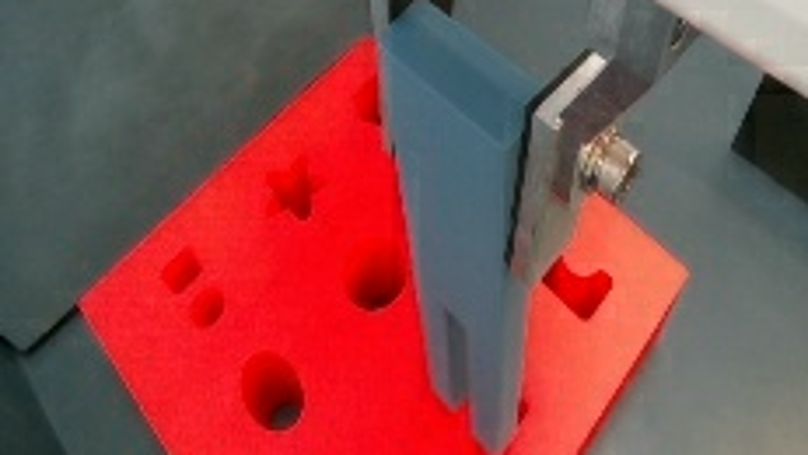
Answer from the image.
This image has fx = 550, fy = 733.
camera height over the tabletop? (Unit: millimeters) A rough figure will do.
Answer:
288 mm
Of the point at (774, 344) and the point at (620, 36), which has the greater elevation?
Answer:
The point at (620, 36)
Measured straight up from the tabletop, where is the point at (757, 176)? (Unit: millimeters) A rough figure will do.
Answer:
0 mm
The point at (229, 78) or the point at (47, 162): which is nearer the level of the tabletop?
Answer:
The point at (229, 78)
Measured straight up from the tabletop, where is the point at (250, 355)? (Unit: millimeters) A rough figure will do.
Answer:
50 mm
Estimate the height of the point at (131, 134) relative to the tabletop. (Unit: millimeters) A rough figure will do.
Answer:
39 mm
